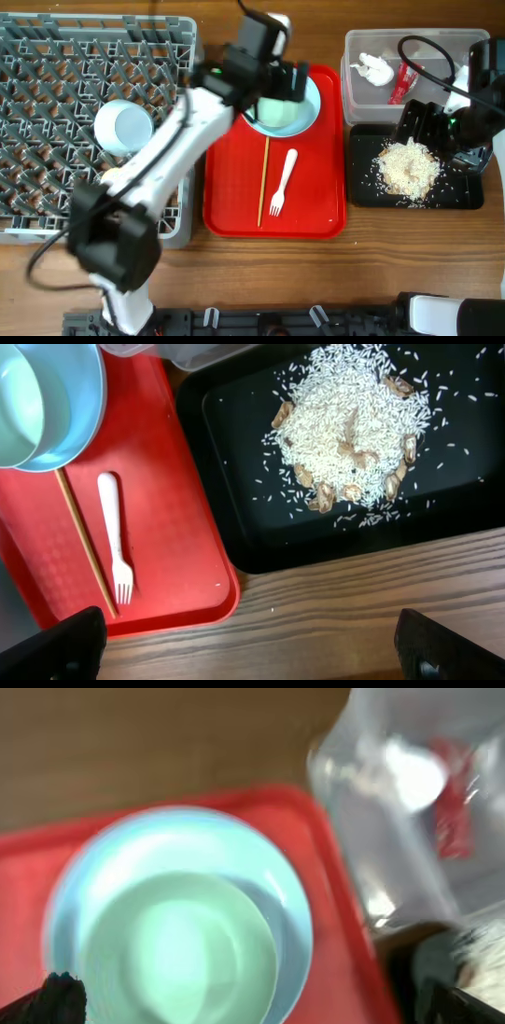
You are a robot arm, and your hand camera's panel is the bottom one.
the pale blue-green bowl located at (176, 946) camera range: 26 cm
